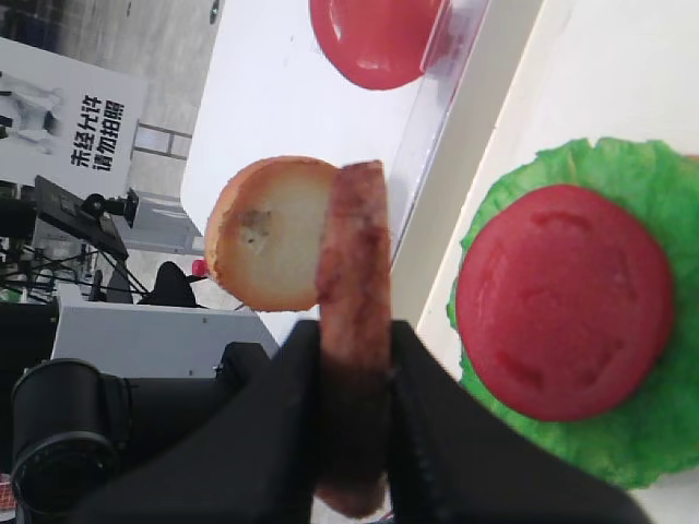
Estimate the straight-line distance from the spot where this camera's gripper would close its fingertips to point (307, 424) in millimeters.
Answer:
31

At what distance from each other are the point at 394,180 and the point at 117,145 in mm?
3211

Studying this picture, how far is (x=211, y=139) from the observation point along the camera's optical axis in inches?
24.58

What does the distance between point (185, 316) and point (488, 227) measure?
0.839 m

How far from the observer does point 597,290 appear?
17.5 centimetres

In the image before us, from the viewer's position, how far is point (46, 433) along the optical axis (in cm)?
34.6

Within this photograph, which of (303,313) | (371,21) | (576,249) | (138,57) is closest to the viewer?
(576,249)

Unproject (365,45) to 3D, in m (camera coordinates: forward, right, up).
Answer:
(0.269, 0.006, 0.101)

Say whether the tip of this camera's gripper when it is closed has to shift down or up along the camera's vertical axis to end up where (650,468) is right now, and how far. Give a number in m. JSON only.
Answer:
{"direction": "down", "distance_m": 0.035}

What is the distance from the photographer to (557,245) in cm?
19.0

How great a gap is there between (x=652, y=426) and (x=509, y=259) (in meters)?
0.072

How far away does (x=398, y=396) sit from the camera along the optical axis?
3.58 inches

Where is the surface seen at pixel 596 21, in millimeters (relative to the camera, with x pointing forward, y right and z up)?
(224, 102, 93)

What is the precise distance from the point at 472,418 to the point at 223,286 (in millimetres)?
235

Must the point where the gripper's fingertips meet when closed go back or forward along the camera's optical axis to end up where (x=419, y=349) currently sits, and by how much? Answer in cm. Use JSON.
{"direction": "back", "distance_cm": 1.9}

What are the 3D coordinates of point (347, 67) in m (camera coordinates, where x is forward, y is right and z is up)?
(0.272, -0.002, 0.091)

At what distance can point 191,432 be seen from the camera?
406mm

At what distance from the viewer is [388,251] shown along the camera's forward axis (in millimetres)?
105

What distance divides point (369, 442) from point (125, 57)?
21.451ft

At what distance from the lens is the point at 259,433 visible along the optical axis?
0.240ft

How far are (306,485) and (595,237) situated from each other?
0.433ft

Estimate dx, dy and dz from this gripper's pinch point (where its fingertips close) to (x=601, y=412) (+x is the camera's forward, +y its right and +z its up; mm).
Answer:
(51, 79, -20)

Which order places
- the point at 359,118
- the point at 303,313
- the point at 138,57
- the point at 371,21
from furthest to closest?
the point at 138,57 → the point at 303,313 → the point at 359,118 → the point at 371,21

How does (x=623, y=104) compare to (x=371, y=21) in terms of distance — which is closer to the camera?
(x=623, y=104)

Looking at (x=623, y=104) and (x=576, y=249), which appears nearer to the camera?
(x=576, y=249)

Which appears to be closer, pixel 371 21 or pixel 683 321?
pixel 683 321

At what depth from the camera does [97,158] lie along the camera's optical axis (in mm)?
3117
